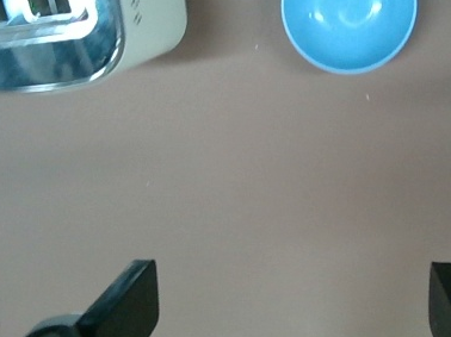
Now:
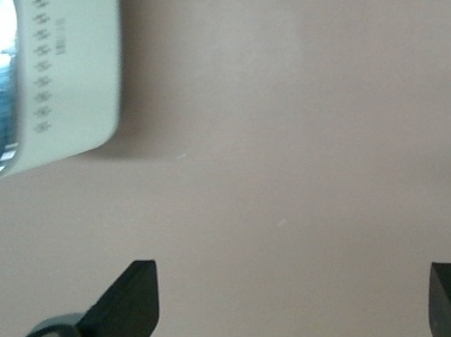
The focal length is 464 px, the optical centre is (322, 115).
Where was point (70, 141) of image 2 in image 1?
[158, 35]
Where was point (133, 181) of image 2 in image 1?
[210, 78]
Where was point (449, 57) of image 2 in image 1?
out of view
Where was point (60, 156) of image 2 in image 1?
[150, 53]
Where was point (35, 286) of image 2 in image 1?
[131, 197]
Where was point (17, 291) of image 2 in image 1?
[115, 204]
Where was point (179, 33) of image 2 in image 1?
out of view
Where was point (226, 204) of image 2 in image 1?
[308, 85]
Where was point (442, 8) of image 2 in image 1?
out of view
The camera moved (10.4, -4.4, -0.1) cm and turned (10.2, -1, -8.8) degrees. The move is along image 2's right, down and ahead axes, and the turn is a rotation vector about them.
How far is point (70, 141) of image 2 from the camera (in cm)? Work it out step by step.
Same point in image 1: (158, 35)
Lens distortion: small
Without the rotation = (158, 35) rotated by (-10.2, 1, 8.8) degrees = (178, 95)
Disparity in x = 178 - 70 = 108 px
Pixels from centre = 178 - 322 = -144 px
Depth = (focal length · move right - pixels from centre · move ahead) / disparity = (464 · 10.4 - (-144) · (-0.1)) / 108 = (4825.6 - 14.4) / 108 = 4811.2 / 108 = 44.5 cm
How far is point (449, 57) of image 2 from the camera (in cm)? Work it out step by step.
Same point in image 1: out of view, so can't triangulate
Depth by eye ≈ 49.6 cm
